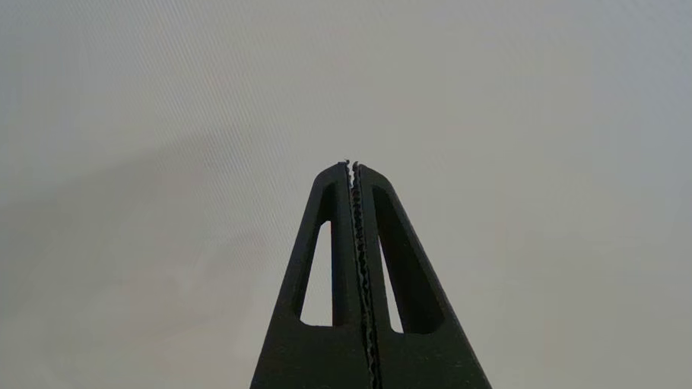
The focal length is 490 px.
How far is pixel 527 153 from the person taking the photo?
0.19 m

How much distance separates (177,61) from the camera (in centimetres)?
18.6

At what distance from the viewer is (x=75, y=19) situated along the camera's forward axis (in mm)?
171

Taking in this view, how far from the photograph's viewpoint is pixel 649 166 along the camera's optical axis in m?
0.18

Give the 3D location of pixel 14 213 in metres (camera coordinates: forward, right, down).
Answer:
(0.207, -0.149, 0.008)

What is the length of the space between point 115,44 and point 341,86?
0.286 feet

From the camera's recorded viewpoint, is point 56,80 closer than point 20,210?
Yes

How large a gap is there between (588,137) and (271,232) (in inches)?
4.84

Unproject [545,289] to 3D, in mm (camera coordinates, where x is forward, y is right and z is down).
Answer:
(183, 72, 35)

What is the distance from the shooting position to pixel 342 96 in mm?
192

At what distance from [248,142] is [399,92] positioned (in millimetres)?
61

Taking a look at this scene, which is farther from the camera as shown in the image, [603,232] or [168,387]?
[168,387]

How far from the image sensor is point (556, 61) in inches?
7.34

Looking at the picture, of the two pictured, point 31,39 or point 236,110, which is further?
point 236,110

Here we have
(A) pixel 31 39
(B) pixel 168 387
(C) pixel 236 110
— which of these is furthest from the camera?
(B) pixel 168 387

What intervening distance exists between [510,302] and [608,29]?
4.11 inches

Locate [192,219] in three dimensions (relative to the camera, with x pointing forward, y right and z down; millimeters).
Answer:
(191, -62, 10)

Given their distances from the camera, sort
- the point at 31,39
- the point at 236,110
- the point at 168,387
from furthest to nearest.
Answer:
the point at 168,387 → the point at 236,110 → the point at 31,39

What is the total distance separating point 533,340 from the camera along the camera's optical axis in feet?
0.64

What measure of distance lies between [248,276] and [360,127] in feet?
0.25

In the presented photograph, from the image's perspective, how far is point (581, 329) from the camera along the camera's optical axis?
0.19 metres

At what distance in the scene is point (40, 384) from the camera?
0.30m
